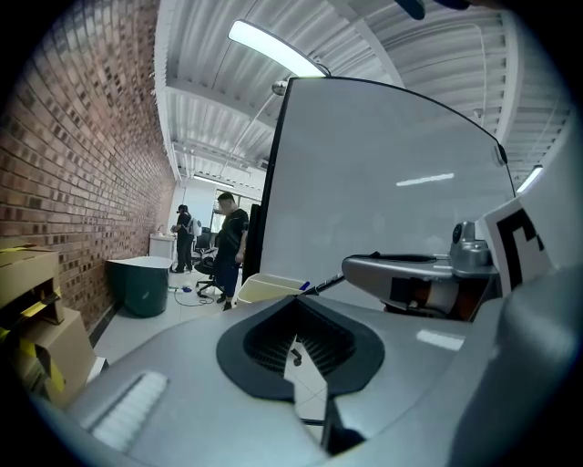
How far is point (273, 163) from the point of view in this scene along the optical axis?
34.8 centimetres

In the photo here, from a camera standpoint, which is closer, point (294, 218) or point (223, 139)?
point (294, 218)

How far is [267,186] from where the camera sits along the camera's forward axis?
1.123 feet

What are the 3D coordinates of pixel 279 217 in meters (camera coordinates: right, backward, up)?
(-0.031, -0.328, 0.034)

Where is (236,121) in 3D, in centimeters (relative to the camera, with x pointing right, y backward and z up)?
(-97.9, -193.4, 192.7)

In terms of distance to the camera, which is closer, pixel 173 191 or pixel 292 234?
pixel 292 234

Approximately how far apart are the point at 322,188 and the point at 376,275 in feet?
0.849

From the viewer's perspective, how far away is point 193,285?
87.58 inches

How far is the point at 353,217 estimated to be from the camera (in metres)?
0.295

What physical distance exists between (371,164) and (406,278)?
1.068 ft

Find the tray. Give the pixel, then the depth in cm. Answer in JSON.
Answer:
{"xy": [265, 288], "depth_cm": 26.1}

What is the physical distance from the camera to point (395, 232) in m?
0.274

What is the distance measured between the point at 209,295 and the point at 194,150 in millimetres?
3011

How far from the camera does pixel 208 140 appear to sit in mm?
2386

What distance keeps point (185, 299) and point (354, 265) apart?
2484 millimetres

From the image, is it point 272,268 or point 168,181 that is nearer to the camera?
point 272,268

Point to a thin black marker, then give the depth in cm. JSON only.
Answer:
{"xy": [327, 285], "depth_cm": 15.7}

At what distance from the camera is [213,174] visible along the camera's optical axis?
3773 millimetres

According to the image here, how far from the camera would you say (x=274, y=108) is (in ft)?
5.489
